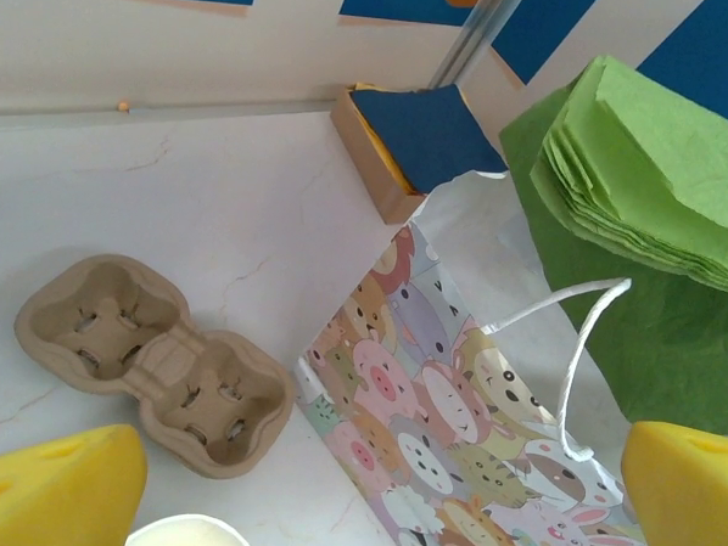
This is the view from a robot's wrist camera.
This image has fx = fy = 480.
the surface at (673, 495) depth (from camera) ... 7.8cm
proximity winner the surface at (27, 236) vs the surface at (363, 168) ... the surface at (27, 236)
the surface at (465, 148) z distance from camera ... 70.3cm
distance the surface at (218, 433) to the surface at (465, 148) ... 51.5cm
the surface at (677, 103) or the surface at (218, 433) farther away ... the surface at (218, 433)
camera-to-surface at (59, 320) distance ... 37.7cm
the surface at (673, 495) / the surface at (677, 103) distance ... 16.0cm
